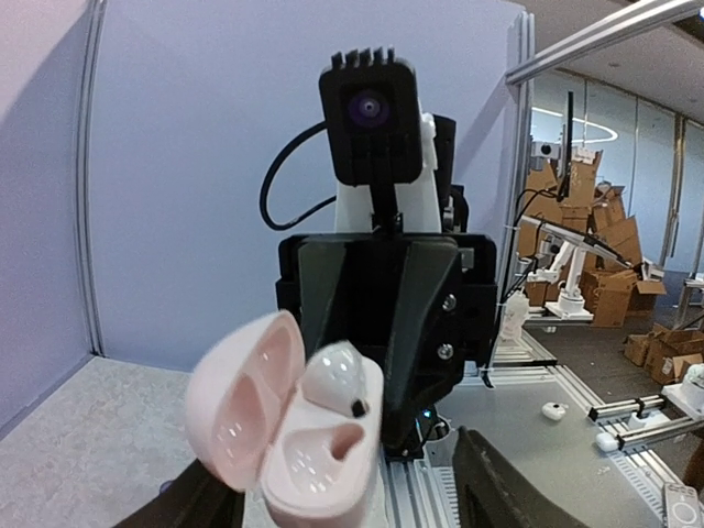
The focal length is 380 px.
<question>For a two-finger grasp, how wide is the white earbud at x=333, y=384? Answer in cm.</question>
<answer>1.4 cm</answer>
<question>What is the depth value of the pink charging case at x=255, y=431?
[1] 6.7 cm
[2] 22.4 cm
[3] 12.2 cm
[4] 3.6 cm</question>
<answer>1</answer>
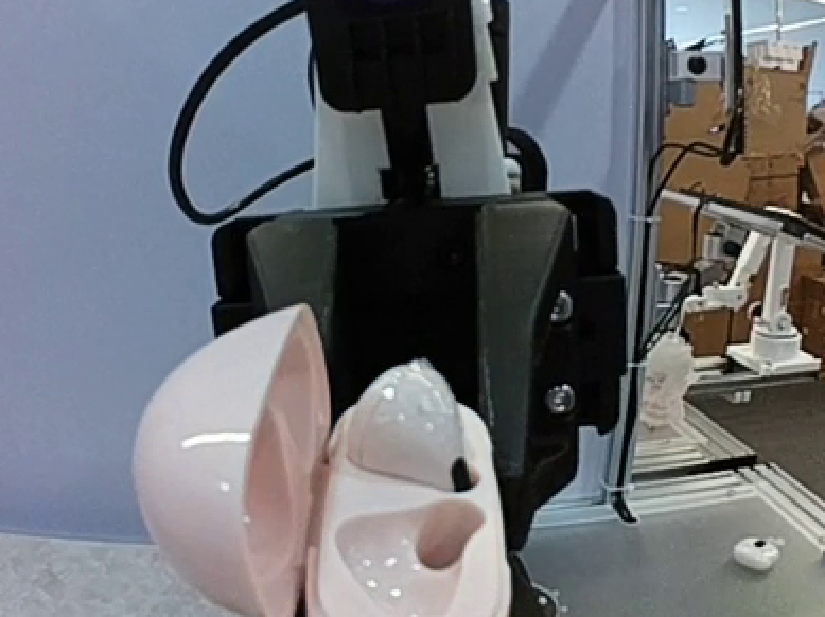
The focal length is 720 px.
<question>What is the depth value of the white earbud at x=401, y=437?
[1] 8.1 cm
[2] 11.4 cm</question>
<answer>1</answer>
